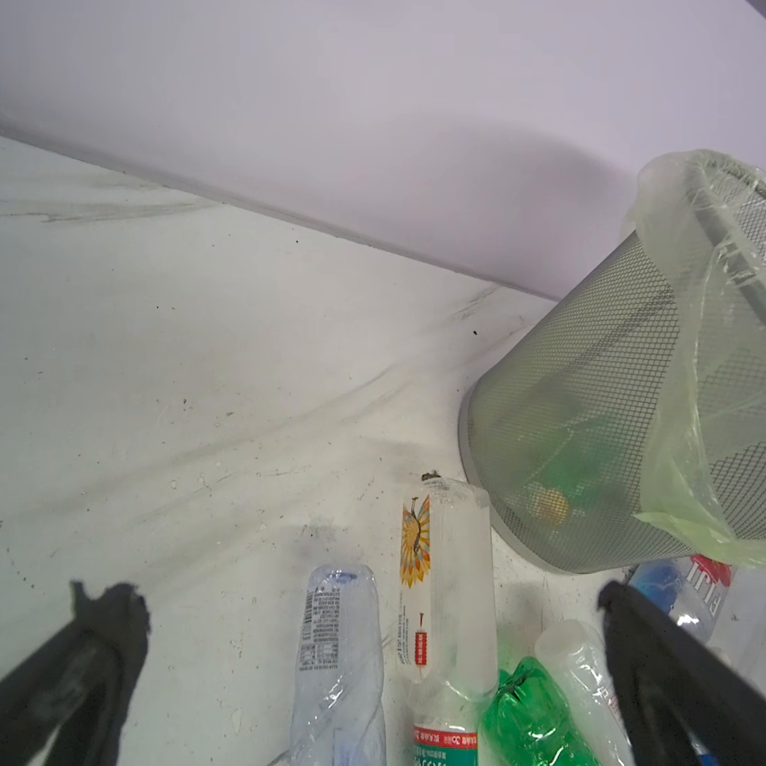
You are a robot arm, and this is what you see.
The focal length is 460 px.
[INFO] the green bottle in-plane TCP correction (inches): right by 4.0 and down by 10.7
[INFO] the green bottle offset from fingertips along pointing direction (inches): 4.4
